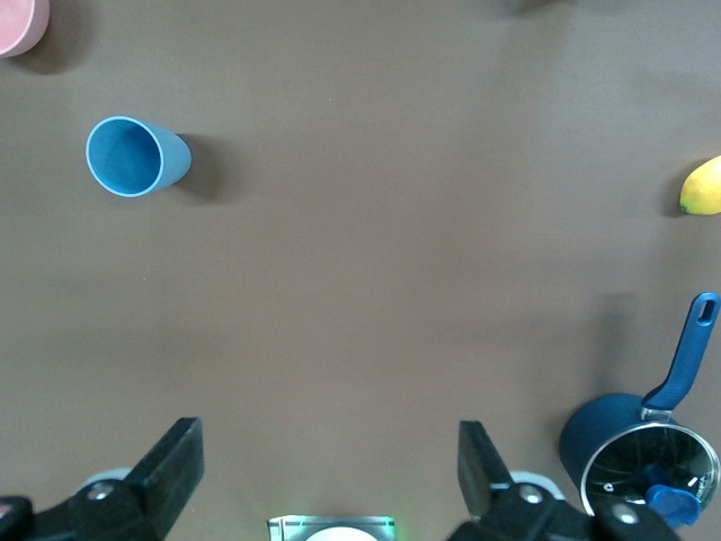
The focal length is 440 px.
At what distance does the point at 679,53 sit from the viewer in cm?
50.0

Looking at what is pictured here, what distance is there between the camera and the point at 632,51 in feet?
1.640

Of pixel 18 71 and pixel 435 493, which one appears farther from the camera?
pixel 435 493

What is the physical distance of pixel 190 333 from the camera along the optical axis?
0.598 meters

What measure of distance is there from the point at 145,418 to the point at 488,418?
1.635 feet

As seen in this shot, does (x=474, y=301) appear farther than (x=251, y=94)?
Yes

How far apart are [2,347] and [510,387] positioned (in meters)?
0.717

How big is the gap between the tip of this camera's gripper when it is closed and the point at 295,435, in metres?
0.514

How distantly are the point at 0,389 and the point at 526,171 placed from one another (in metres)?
0.788

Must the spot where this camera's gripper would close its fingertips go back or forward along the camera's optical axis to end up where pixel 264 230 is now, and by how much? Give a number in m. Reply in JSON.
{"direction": "forward", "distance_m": 0.396}

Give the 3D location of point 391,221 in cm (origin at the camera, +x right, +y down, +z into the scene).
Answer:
(3.6, -6.5, 55.5)

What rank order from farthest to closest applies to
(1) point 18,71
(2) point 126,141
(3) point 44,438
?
1. (3) point 44,438
2. (1) point 18,71
3. (2) point 126,141

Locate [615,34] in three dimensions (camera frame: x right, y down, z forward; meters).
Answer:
(0.290, -0.273, 0.496)

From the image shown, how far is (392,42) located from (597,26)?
0.771 feet

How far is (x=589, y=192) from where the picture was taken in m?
0.541

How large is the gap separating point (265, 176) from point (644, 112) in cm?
46.5

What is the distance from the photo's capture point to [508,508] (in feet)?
0.326

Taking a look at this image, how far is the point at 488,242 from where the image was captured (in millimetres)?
560

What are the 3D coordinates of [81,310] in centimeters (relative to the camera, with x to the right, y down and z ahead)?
(-38.6, 5.2, 59.2)

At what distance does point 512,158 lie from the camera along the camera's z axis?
1.746 ft

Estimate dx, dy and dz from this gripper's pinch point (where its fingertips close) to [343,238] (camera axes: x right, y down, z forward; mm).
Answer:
(-15, -103, 397)

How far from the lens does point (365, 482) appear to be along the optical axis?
657 mm

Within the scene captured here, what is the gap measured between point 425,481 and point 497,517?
2.038 ft

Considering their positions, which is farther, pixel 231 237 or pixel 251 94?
pixel 231 237

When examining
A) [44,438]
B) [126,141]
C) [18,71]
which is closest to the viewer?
[126,141]

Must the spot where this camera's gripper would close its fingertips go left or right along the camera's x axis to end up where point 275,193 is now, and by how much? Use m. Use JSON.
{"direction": "left", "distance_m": 0.100}

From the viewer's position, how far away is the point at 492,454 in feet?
0.406
